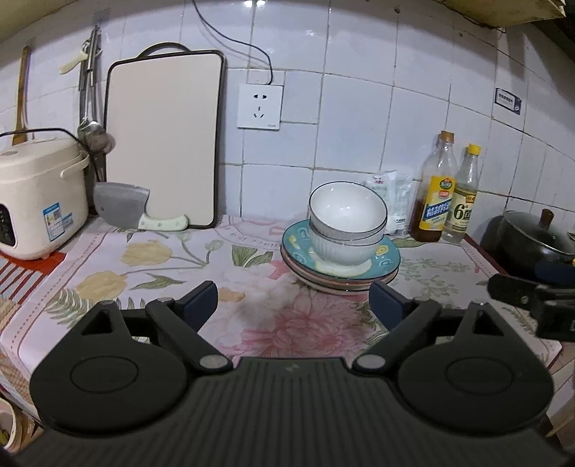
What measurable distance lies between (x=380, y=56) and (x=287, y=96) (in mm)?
217

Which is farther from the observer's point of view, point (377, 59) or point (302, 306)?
point (377, 59)

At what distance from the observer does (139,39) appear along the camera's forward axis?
0.413m

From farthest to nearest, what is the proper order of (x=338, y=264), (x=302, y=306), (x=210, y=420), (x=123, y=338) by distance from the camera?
(x=338, y=264), (x=302, y=306), (x=123, y=338), (x=210, y=420)

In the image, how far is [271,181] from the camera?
574 millimetres

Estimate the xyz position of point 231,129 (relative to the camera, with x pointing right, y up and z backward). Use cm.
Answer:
(-11.9, 18.9, -52.1)

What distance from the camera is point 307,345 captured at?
0.988ft

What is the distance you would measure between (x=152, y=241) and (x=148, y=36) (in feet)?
1.446

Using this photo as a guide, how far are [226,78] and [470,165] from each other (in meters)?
0.579

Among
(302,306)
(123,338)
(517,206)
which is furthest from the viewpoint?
(517,206)

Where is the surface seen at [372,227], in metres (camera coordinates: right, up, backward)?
(0.121, -0.009, -0.382)

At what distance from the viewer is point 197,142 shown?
490 mm

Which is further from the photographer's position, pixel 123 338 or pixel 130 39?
pixel 130 39

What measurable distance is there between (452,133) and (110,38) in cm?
80.2

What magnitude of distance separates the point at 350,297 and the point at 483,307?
1.054 ft

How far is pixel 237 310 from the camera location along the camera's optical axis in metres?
0.346

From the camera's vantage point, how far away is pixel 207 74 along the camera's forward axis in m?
0.448

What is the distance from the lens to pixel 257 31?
43.3 cm

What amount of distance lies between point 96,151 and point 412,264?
70.5cm

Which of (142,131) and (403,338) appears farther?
(142,131)

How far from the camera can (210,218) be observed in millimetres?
537

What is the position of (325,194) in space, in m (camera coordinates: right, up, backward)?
(0.057, 0.044, -0.423)

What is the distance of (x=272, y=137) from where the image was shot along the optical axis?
1.747ft
